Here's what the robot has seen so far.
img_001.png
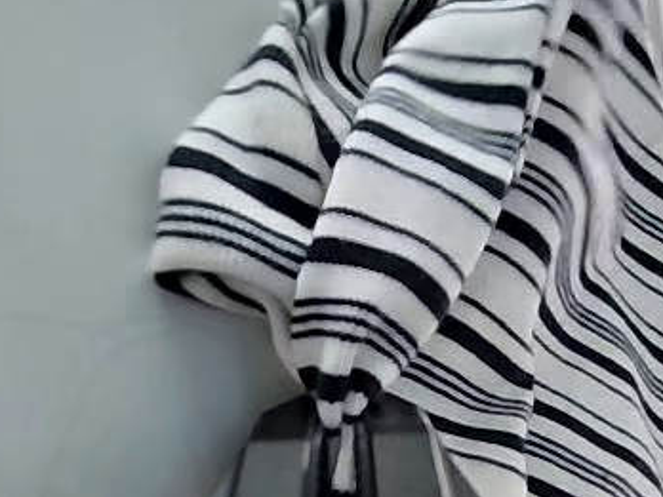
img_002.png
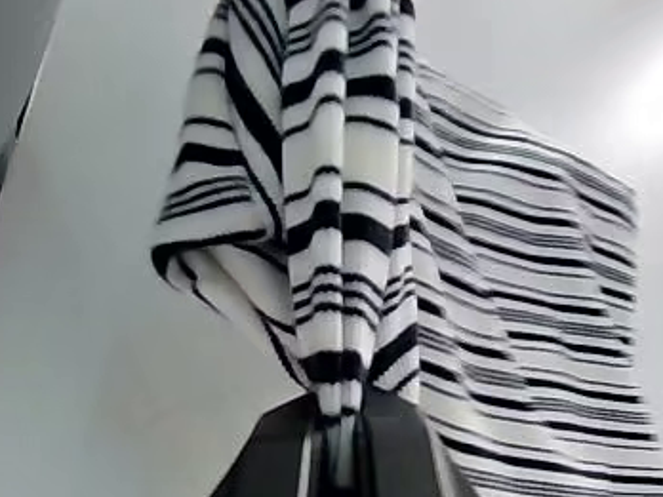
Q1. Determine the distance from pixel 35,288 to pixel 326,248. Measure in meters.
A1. The distance from pixel 35,288 to pixel 326,248 is 0.111m.

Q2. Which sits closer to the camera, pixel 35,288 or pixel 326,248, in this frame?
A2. Of pixel 35,288 and pixel 326,248, the shallower in depth is pixel 326,248.

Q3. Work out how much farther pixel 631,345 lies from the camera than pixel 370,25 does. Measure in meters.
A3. The extra depth of pixel 631,345 over pixel 370,25 is 0.150m.

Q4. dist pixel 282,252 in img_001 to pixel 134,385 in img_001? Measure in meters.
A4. The actual distance between pixel 282,252 in img_001 and pixel 134,385 in img_001 is close to 0.029m.

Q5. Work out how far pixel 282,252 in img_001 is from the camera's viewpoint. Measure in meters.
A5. The estimated depth of pixel 282,252 in img_001 from the camera is 0.089m.

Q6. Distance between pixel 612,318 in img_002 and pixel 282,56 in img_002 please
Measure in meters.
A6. The segment joining pixel 612,318 in img_002 and pixel 282,56 in img_002 has a length of 0.214m.

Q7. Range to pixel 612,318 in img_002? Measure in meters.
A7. The range from the camera to pixel 612,318 in img_002 is 0.259m.

